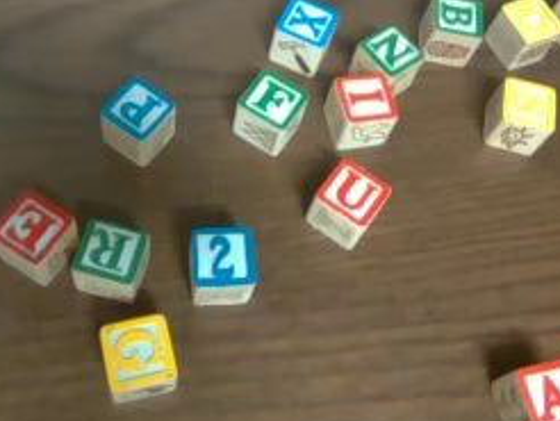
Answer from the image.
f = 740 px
**Question:** Tell me the distance from the viewpoint to the yellow block located at (x=529, y=98). Reply in plain English.
**Answer:** Estimated at 41.6 cm.

**Question:** Teleop here, how wide is the red-edged block located at (x=33, y=235) so I can set the jaws? Reply in plain English.
**Answer:** Around 3.7 cm across.

